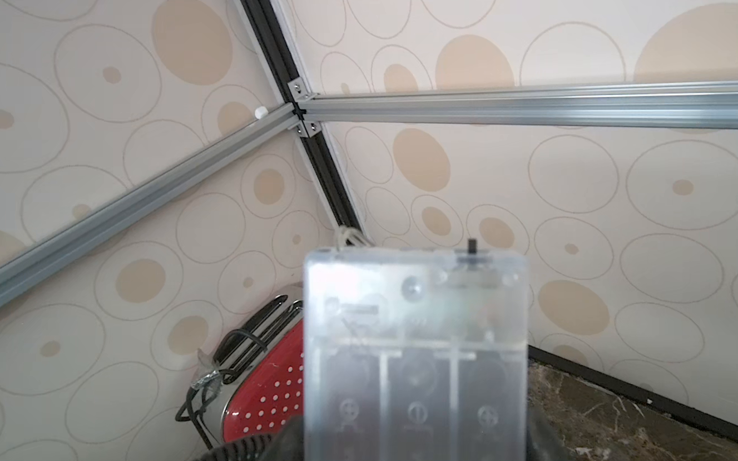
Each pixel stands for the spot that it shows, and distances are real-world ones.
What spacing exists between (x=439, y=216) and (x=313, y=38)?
0.321 metres

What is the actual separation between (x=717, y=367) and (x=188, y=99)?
2.590 ft

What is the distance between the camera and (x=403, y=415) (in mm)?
76

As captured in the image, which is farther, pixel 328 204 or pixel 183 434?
pixel 328 204

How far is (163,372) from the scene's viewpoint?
0.600 m

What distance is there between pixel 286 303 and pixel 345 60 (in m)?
0.371

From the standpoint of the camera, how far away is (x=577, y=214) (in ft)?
1.463

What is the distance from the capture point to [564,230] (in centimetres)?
47.3

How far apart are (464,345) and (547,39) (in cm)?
37.6

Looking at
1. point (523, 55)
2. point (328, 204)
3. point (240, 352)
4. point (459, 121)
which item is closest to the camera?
point (523, 55)

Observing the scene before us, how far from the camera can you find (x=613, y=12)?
301 mm

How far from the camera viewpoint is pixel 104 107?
1.606 feet

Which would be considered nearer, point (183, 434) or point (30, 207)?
point (30, 207)

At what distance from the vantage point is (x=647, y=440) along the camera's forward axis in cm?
46.4

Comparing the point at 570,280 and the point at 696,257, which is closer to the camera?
the point at 696,257

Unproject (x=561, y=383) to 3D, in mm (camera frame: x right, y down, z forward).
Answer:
(306, 225, 560)

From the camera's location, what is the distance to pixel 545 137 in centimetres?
41.5

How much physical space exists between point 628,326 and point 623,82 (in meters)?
0.336

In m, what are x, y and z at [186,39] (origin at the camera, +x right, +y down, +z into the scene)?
(-0.244, -0.244, 0.537)

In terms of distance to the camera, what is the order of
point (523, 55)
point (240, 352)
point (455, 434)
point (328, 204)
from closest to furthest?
1. point (455, 434)
2. point (523, 55)
3. point (240, 352)
4. point (328, 204)

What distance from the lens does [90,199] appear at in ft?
1.637

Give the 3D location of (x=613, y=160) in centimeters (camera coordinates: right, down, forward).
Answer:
(26.8, -7.2, 37.8)

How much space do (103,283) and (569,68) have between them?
0.606m
